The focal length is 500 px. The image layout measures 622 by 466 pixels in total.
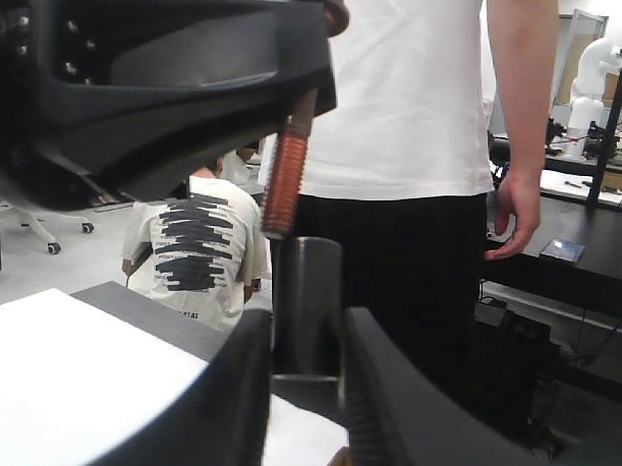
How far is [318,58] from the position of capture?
127 millimetres

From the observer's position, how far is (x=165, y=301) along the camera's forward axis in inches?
60.98

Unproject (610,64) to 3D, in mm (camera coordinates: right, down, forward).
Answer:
(1512, -852, 2506)

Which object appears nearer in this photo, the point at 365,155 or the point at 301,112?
the point at 301,112

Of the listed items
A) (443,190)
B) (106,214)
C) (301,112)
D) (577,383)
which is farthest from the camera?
(106,214)

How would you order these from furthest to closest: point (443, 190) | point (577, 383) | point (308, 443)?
point (577, 383)
point (443, 190)
point (308, 443)

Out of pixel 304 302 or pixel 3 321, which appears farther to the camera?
pixel 3 321

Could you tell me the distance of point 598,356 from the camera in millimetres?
1994

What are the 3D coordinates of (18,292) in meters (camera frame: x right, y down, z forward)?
(-1.262, 0.256, 2.172)

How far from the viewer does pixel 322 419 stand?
1.711ft

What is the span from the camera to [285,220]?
137 mm

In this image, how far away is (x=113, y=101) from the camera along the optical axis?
11.8cm

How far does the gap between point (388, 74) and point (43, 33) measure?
0.52 m

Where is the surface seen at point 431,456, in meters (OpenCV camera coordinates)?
(0.015, 0.028, 0.064)

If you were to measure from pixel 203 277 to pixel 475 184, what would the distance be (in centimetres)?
110.8

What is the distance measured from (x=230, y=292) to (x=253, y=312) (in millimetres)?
1578

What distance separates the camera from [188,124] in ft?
0.43

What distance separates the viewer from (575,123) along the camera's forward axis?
260.7 centimetres

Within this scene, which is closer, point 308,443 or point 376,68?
point 308,443

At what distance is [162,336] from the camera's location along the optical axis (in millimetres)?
637

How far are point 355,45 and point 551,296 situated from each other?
832 millimetres

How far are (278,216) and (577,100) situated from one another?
2900 millimetres

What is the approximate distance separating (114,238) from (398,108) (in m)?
2.63
